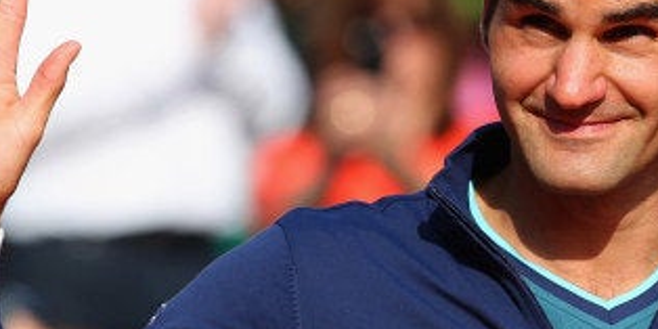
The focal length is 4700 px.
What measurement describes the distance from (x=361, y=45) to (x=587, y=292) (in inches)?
247

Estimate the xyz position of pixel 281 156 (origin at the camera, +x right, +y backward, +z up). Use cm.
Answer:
(-13, -1314, 2)

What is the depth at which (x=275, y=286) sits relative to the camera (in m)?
6.12

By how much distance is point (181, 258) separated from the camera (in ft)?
42.3

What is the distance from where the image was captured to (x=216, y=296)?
608 centimetres

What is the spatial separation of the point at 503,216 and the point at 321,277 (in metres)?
0.47

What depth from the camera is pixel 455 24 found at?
1293 centimetres

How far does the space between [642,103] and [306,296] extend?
0.54m

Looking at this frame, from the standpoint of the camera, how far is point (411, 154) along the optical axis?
12.7 metres

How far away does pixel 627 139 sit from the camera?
6312 mm

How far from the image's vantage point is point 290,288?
613 centimetres

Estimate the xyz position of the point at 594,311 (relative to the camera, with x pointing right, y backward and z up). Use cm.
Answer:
(36, -641, -20)

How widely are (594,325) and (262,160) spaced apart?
6.97 metres

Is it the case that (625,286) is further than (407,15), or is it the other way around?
(407,15)

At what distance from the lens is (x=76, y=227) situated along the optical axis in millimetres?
12611

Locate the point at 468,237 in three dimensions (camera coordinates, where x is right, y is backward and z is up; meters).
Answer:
(0.19, -6.37, -0.10)

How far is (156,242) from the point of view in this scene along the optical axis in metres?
12.8

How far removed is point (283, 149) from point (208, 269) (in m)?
6.97

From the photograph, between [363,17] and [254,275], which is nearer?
[254,275]

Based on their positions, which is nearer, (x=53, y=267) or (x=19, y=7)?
(x=19, y=7)

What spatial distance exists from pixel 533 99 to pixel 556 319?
0.31 metres
